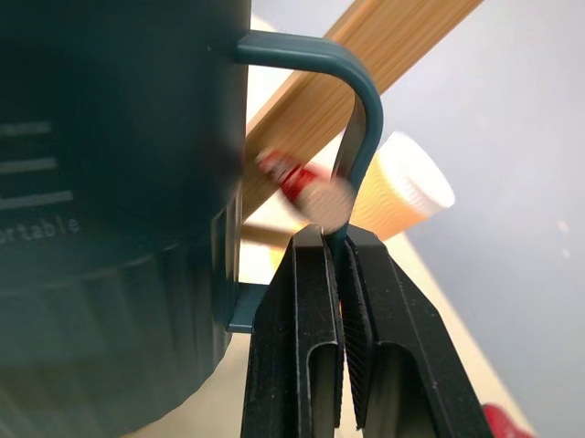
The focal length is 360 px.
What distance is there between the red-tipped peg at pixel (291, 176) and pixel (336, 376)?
around 1.7 inches
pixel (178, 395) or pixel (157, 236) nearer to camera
pixel (157, 236)
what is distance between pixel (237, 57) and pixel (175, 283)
around 1.8 inches
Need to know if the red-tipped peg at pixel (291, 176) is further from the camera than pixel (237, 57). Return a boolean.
true
